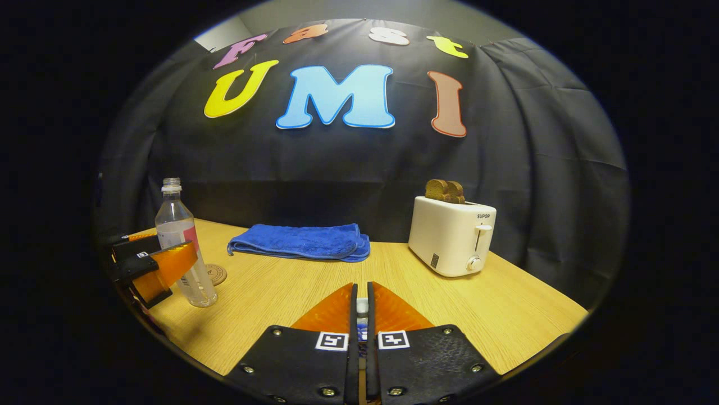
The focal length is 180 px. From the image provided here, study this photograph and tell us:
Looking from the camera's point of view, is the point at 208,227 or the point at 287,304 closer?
the point at 287,304

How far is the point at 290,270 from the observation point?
291mm

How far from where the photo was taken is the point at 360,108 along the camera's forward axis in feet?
1.413

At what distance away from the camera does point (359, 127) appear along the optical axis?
17.29 inches

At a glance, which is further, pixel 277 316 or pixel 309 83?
pixel 309 83

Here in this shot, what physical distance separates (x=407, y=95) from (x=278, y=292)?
630 millimetres

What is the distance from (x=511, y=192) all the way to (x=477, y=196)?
0.456 ft

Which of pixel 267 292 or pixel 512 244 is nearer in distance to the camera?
pixel 267 292

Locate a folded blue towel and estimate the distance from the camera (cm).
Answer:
(300,242), 37.9 cm

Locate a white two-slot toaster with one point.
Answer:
(452, 236)

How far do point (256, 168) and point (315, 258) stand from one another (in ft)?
1.092

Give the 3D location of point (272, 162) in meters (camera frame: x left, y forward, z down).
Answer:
(0.244, 0.440, -0.140)

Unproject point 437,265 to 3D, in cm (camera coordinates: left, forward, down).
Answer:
(-14.6, 30.3, 12.5)

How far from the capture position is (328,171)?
1.487 ft

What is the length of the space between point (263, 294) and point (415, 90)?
0.683m

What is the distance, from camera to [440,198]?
0.356m

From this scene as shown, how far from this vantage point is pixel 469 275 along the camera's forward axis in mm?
293

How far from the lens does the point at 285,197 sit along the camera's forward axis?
0.463m

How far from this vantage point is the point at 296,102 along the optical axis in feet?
1.354

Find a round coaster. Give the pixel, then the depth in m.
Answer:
(215, 274), 0.207 m
